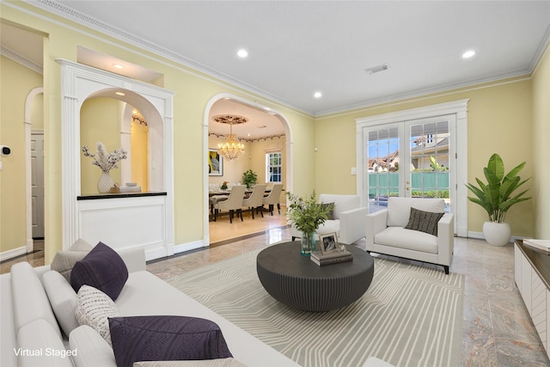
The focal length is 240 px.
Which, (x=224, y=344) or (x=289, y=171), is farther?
(x=289, y=171)

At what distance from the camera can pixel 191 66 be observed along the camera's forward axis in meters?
3.88

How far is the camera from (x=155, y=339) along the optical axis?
0.73 metres

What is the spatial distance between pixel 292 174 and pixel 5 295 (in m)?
5.11

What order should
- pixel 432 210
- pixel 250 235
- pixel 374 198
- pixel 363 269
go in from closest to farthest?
pixel 363 269, pixel 432 210, pixel 250 235, pixel 374 198

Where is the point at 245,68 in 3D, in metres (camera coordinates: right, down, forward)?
(-0.50, -1.93, 4.06)

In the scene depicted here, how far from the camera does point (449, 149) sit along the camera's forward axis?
481 centimetres

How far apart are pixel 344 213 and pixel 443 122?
3.10 meters

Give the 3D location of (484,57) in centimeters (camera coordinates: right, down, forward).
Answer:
(318, -192, 369)

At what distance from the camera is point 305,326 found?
6.23 feet

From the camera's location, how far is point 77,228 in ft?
9.09

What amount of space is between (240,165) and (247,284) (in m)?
8.11

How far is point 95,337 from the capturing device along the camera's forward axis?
0.83 metres

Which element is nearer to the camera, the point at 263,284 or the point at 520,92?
the point at 263,284

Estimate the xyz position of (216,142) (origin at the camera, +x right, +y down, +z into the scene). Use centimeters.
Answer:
(-232, -162, 955)

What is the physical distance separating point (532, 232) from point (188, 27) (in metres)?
6.06

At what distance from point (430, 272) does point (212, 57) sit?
13.7 feet

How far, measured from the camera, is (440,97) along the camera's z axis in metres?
4.89

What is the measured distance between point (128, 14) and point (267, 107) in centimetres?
294

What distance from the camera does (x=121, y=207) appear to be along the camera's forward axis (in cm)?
316

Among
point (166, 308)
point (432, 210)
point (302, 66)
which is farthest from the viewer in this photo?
point (302, 66)

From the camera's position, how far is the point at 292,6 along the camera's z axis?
8.52ft

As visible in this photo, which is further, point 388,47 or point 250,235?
point 250,235
